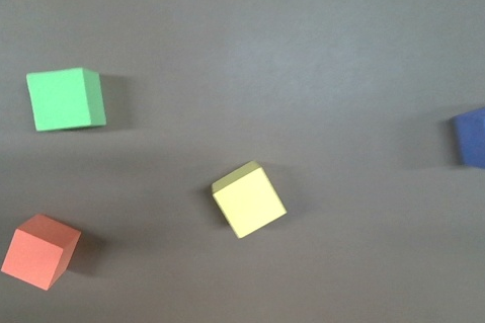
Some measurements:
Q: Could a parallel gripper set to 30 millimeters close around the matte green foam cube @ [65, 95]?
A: No.
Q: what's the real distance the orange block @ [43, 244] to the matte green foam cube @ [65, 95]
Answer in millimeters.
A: Just about 168 millimeters.
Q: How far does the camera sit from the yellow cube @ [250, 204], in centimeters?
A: About 43.3 centimeters from the camera.
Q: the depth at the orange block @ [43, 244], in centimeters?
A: Its depth is about 44.5 centimeters.
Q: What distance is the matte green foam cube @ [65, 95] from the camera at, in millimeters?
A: It's roughly 406 millimeters from the lens.
